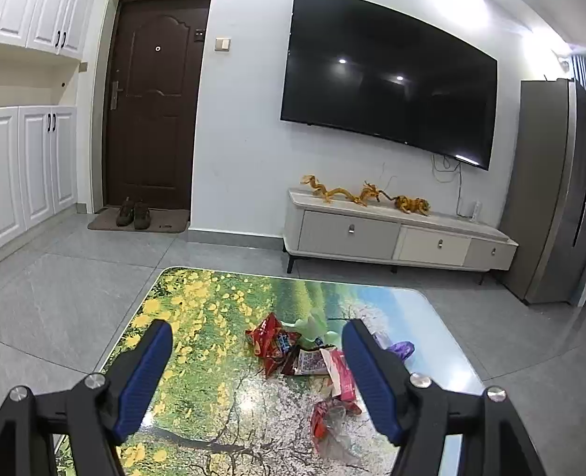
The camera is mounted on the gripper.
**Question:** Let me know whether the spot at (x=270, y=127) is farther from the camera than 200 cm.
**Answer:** no

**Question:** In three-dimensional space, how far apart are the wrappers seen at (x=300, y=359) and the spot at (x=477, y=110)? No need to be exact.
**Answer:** roughly 208 cm

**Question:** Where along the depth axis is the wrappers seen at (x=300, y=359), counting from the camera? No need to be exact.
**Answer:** roughly 36 cm

